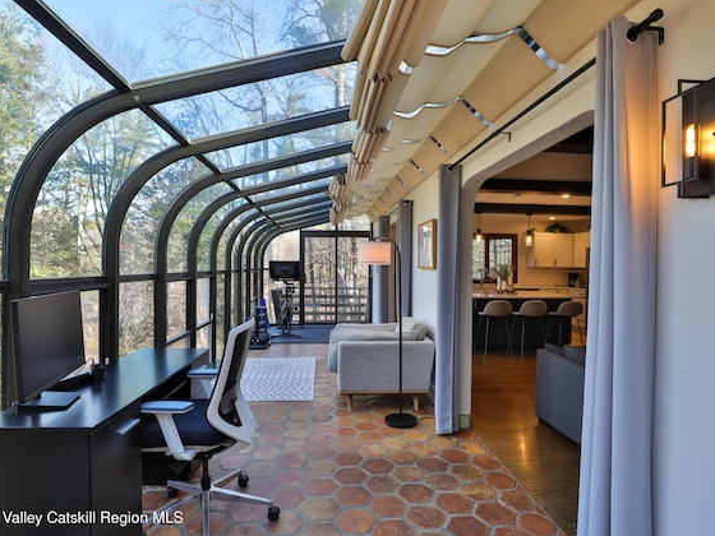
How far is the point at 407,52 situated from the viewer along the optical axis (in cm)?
149

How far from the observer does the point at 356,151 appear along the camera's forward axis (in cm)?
295

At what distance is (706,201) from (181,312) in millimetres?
4626

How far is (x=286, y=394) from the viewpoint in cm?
442

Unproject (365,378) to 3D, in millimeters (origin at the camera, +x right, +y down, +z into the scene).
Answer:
(81, 1134, 3935)

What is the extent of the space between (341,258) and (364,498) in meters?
7.45

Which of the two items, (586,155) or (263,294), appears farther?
(263,294)

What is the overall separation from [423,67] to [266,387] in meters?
3.99

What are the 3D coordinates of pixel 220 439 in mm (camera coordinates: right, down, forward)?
(-774, 967, 2146)

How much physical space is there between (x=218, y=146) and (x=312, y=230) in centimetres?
645

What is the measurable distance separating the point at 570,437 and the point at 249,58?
12.2ft

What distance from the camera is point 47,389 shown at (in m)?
2.07

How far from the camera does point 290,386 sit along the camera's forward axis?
4762 mm

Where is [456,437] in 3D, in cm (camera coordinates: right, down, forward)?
(87, 149, 340)

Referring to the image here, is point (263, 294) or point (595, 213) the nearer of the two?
point (595, 213)

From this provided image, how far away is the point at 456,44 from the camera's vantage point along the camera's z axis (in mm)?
1706

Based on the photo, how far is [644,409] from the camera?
1.49 m

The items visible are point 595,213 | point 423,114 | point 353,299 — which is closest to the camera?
point 595,213

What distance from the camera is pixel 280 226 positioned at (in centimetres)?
907

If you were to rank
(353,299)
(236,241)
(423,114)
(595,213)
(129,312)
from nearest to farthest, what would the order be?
(595,213) < (423,114) < (129,312) < (236,241) < (353,299)

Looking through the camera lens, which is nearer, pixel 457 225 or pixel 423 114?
pixel 423 114

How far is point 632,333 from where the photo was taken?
1486mm

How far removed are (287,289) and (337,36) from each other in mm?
7054
